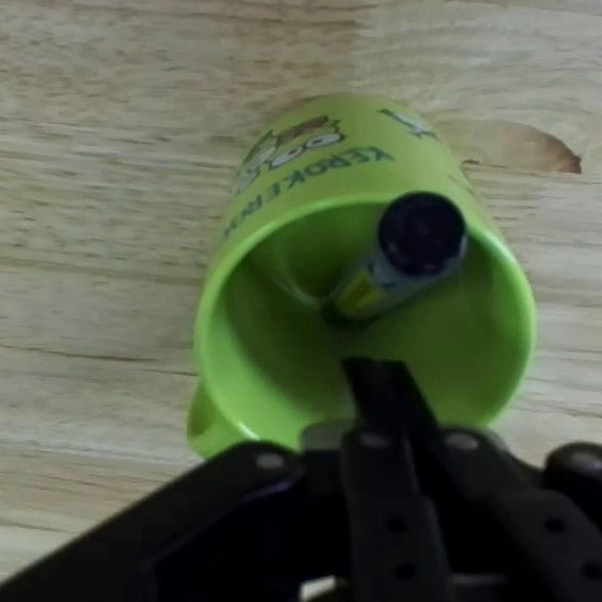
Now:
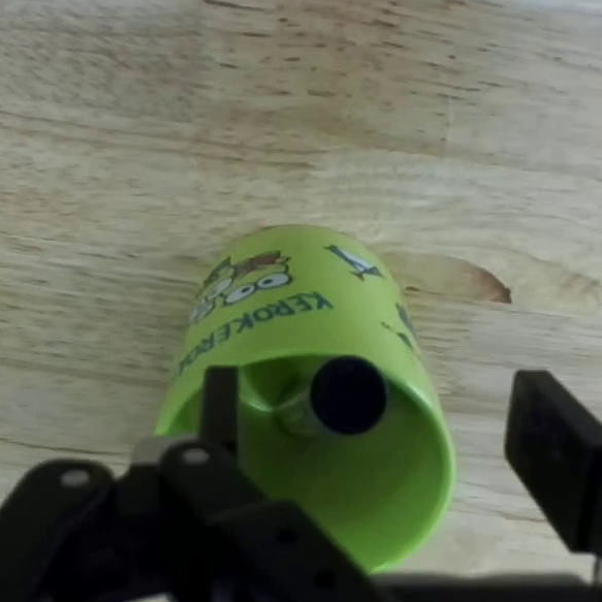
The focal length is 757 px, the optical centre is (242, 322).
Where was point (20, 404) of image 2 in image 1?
[53, 310]
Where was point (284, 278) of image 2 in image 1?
[335, 136]
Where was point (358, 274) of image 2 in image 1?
[416, 134]
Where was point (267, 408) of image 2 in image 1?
[313, 300]
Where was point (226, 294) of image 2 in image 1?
[271, 160]
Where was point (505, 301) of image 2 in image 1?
[574, 170]
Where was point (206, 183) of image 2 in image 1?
[242, 50]
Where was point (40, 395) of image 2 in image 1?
[74, 300]
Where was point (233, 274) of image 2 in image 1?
[277, 142]
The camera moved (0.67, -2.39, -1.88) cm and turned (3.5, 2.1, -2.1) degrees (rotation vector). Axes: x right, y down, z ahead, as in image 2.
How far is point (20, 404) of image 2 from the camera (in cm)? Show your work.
Match in image 1: (53, 310)
Lens distortion: small
With the camera's turn undone = (53, 310) rotated by (-3.5, -2.1, 2.1) degrees = (23, 349)
Shift in y = 349 - 404 = -55 px
Pixels from centre = 349 - 322 = 27 px
Depth = (focal length · move down - pixels from centre · move ahead) / shift = (757 · (-2.39) - 27 · (-1.88)) / (-55) = (-1809.23 - (-50.76)) / (-55) = -1758.47 / (-55) = 32.0 cm
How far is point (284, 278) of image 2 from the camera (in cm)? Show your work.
Match in image 1: (335, 136)
Lens distortion: small
With the camera's turn undone = (335, 136) rotated by (-3.5, -2.1, 2.1) degrees = (312, 188)
Shift in y = 188 - 278 = -90 px
Pixels from centre = 188 - 322 = -134 px
Depth = (focal length · move down - pixels from centre · move ahead) / shift = (757 · (-2.39) - (-134) · (-1.88)) / (-90) = (-1809.23 - 251.92) / (-90) = -2061.15 / (-90) = 22.9 cm
